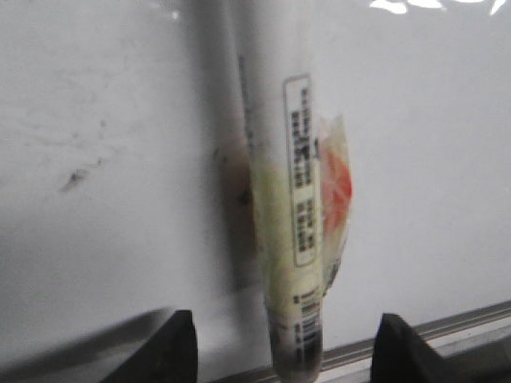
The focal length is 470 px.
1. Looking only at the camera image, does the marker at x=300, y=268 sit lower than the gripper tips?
No.
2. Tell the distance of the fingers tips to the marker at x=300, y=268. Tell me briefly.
Around 0.023 metres, I'd say.
